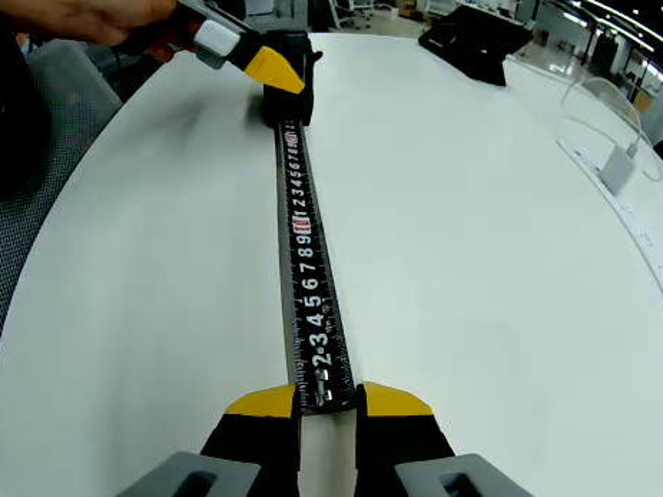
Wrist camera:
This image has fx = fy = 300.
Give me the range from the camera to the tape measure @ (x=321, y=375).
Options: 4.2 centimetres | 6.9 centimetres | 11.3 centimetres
11.3 centimetres
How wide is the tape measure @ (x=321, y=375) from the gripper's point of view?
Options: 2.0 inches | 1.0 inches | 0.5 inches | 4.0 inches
1.0 inches
